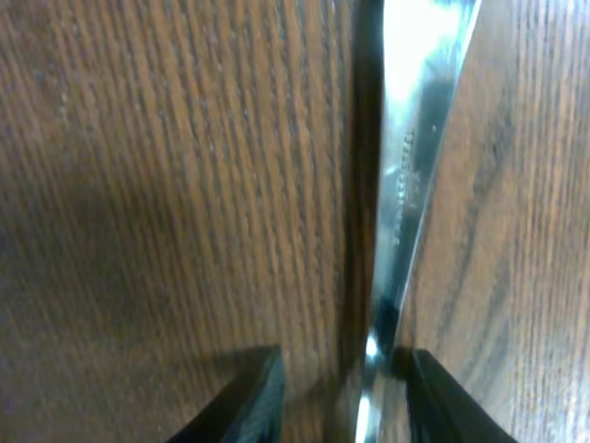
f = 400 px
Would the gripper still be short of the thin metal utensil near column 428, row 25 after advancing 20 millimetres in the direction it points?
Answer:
No.
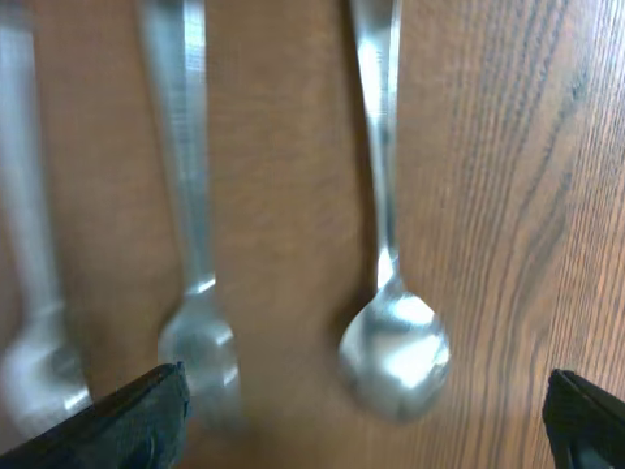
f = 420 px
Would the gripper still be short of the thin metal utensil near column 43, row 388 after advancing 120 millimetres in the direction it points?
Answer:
No.
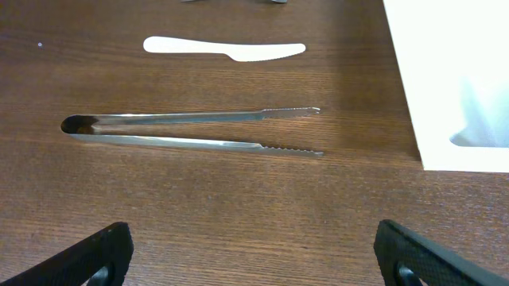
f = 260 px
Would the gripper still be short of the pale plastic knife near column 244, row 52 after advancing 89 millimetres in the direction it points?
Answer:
Yes.
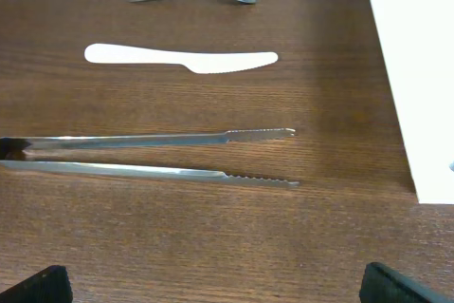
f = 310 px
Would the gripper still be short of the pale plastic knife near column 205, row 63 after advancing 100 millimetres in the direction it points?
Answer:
Yes.
